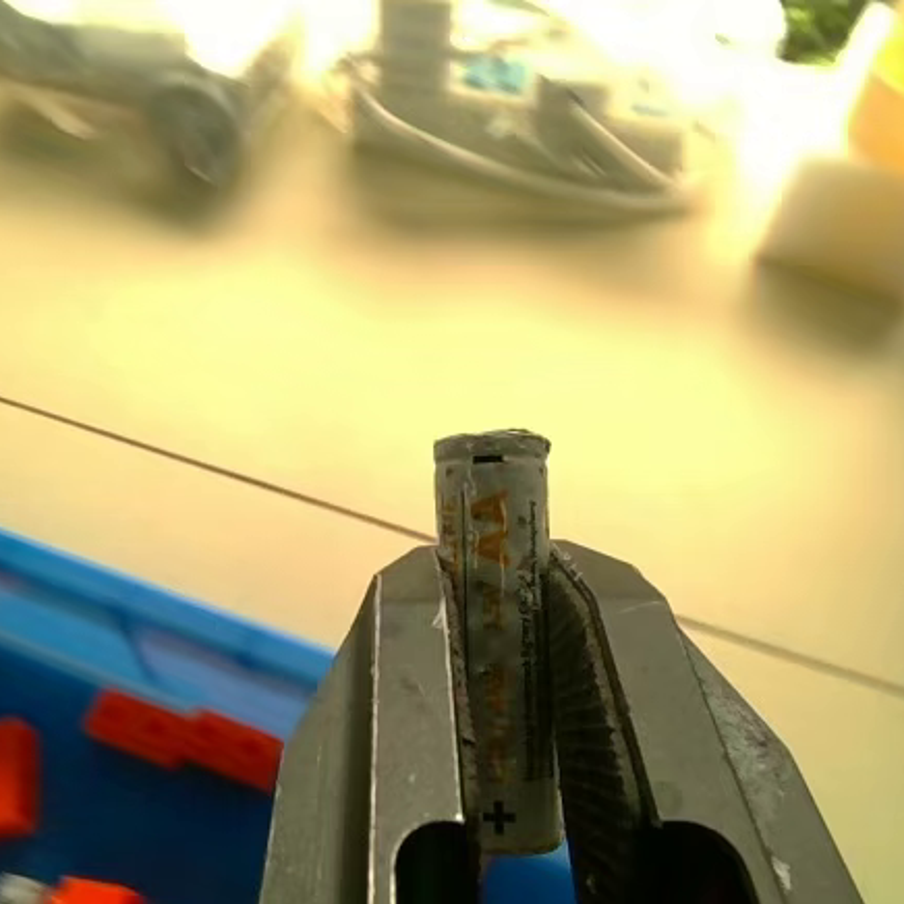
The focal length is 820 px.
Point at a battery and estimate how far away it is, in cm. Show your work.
Location: (494, 625)
Opposite edges: (490, 433), (504, 853)
Size in the image = √((504 − 490)² + (853 − 433)²) = 420 px
True size ≈ 4.7 cm
Depth = focal length × true size / size in the image = 820 × 4.7 / 420 = 9.2 cm
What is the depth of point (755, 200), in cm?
39.4
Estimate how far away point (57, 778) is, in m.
0.215
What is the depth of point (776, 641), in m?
0.254
